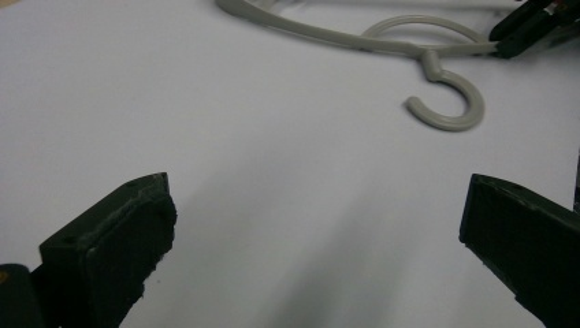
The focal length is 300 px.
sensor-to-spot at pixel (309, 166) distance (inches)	7.8
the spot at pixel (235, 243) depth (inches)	6.5
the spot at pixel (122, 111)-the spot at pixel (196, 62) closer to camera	spot at pixel (122, 111)
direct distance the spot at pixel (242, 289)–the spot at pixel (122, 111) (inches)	6.4
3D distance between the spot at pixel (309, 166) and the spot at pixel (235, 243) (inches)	2.8
